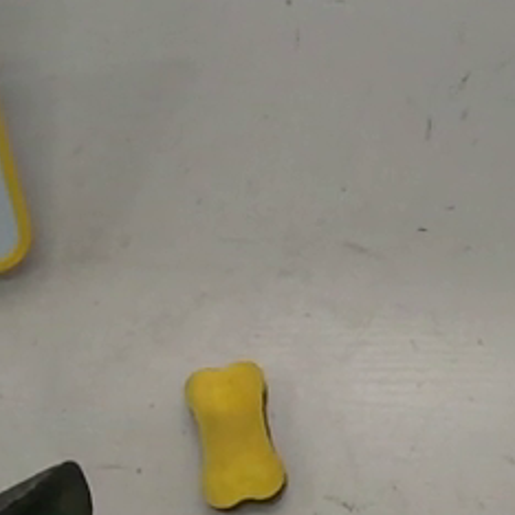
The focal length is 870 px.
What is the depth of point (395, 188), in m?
0.49
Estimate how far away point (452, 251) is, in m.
0.48
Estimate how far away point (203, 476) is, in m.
0.41
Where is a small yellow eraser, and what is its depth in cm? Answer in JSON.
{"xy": [243, 469], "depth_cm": 41.1}
